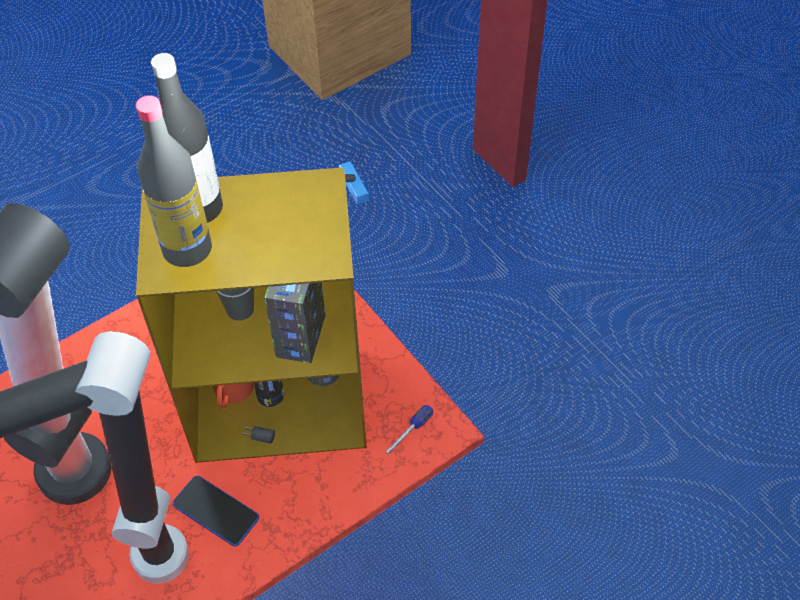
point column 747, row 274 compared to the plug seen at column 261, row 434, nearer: The plug seen at column 261, row 434
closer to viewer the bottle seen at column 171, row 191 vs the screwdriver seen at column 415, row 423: The bottle
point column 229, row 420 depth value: 2.13 m
